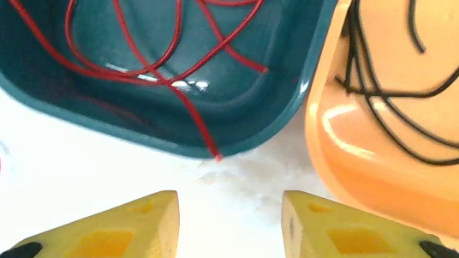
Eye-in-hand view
On the screen, to get to the orange bin near 340,153, which vertical direction does the teal bin near 32,63 need to take? Answer: Down
Looking at this wrist camera image, in which direction, left or right, would the orange bin near 340,153 have to be shifted to sit in line with the gripper? Answer: Left
Is the teal bin near 32,63 left or right of the fingertips from this viewpoint? Answer: Left
